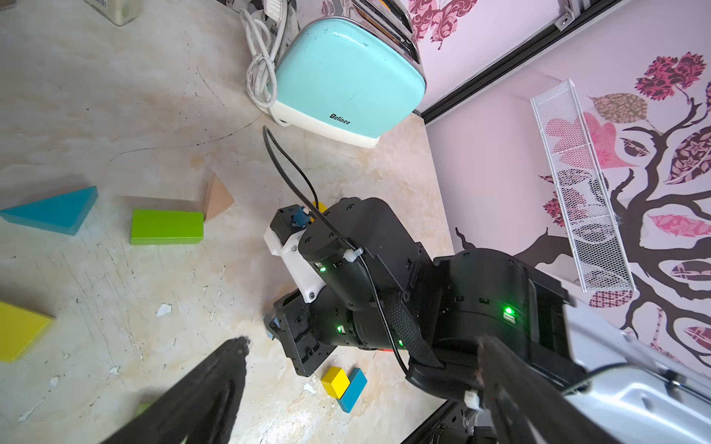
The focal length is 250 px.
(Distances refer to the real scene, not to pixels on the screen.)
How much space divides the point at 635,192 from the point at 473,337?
66.1cm

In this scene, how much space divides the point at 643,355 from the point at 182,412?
24.5 cm

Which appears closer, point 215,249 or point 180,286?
point 180,286

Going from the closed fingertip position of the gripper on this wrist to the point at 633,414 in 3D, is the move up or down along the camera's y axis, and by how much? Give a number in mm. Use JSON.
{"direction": "down", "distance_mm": 48}

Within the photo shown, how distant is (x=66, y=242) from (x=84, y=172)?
2.59 inches

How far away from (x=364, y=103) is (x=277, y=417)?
43.8 centimetres

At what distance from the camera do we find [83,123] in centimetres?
25.4

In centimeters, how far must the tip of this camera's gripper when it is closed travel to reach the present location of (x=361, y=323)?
11.0

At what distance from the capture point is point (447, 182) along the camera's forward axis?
81.9 cm

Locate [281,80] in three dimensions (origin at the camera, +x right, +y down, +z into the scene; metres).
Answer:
(-0.108, -0.175, 0.350)

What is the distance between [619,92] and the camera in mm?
549

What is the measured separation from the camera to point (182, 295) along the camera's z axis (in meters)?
0.27

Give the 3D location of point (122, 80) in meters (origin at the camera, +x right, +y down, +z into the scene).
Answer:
(-0.274, -0.144, 0.287)

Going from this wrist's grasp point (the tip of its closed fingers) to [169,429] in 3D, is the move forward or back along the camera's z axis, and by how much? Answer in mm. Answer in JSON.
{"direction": "back", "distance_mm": 33}

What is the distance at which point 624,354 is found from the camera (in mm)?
151

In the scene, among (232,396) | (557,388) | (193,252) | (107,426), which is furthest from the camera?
(193,252)

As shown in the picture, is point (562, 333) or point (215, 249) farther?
point (215, 249)

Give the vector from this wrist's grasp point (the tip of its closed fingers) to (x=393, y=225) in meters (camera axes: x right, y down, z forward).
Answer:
(0.024, -0.043, 0.072)

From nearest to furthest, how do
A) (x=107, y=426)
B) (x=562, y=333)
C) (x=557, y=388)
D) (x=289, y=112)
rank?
(x=557, y=388) → (x=562, y=333) → (x=107, y=426) → (x=289, y=112)

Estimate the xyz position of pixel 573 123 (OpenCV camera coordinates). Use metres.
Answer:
(0.524, -0.203, 0.600)

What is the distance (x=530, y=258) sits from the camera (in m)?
0.66

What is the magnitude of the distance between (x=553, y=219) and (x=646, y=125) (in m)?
0.24

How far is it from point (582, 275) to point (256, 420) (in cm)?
67.4

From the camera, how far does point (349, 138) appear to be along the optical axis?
498 millimetres

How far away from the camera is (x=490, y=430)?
418mm

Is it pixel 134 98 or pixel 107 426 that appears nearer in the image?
pixel 107 426

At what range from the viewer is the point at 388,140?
0.65m
